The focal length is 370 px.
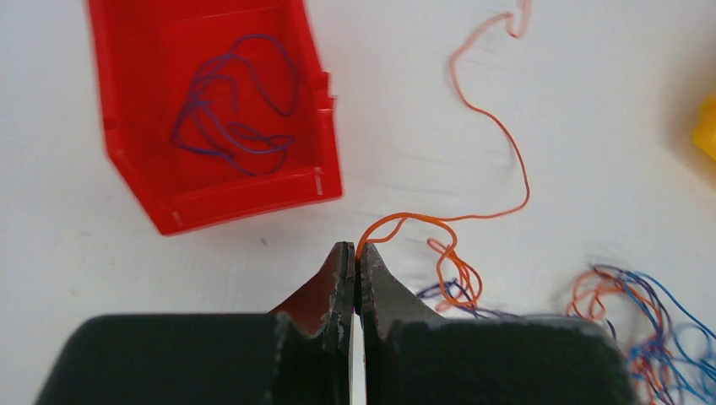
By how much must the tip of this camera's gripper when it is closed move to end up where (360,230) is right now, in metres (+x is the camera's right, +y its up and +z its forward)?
(0.000, 0.000, 0.122)

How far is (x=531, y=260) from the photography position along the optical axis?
0.918 ft

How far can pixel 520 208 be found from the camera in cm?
28.6

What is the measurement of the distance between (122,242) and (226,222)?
0.270ft

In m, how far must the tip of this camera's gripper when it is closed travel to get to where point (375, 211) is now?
0.127

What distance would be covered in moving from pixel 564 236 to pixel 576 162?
63 millimetres

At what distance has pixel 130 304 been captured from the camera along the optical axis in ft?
0.816

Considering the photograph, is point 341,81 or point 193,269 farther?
point 341,81

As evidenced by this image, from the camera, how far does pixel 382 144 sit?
0.934 ft

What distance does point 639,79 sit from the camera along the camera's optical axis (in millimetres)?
318

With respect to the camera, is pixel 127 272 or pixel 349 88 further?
pixel 349 88

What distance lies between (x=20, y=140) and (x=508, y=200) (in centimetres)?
36.4

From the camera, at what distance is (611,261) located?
0.938 feet

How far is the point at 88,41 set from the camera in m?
0.278

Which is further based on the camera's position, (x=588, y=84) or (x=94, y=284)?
(x=588, y=84)

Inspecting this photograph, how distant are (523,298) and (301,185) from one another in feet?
0.605

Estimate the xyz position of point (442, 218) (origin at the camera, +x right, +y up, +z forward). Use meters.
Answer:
(0.061, -0.010, 0.279)

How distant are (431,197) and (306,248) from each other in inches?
4.00

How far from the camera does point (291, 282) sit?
261 millimetres

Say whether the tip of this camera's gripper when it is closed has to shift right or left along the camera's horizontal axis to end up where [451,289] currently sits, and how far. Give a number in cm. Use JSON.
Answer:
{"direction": "right", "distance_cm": 6.7}

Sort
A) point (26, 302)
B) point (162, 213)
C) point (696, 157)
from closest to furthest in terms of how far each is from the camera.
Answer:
point (162, 213)
point (26, 302)
point (696, 157)

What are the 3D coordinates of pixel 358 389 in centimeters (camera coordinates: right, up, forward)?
(-0.3, -12.6, 25.0)

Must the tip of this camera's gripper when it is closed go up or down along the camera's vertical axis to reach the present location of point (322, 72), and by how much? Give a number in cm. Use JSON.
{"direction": "up", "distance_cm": 9.3}

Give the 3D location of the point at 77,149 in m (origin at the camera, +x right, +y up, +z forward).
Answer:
(-0.208, 0.041, 0.263)

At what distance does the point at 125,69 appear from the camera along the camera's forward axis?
0.208 meters

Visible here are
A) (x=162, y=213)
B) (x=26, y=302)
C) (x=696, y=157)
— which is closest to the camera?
(x=162, y=213)

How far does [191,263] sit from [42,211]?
0.362 ft
